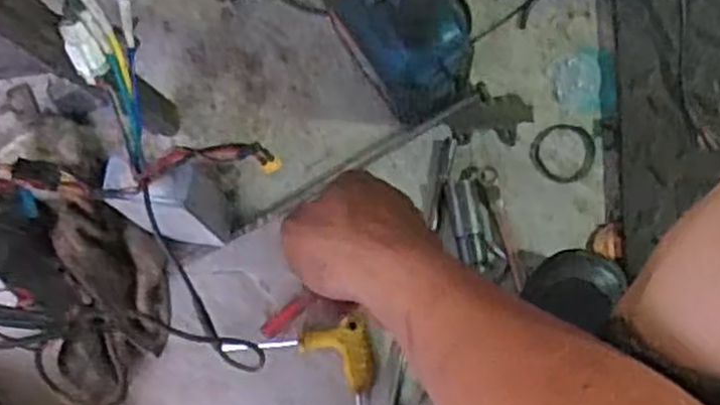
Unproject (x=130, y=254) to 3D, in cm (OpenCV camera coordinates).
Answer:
(-18.7, 4.5, 68.5)

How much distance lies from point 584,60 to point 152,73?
375mm

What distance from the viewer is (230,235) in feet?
2.320

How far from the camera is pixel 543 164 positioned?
2.278 ft

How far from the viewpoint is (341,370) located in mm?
674

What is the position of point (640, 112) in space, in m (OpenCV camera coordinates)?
(0.242, -0.077, 0.683)

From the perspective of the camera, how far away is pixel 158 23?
74.1 cm

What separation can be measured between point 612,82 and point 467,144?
0.137 metres

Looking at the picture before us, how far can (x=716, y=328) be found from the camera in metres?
0.273

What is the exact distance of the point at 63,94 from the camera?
751 millimetres

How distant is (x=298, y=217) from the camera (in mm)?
456

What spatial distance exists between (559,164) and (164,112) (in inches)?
13.37

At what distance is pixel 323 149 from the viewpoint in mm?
720

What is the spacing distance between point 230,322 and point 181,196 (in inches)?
5.33

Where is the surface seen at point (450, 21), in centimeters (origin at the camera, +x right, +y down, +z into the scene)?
(6.7, -12.9, 59.1)

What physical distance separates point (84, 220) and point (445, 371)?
0.430 metres

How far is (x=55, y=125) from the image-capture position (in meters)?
0.716
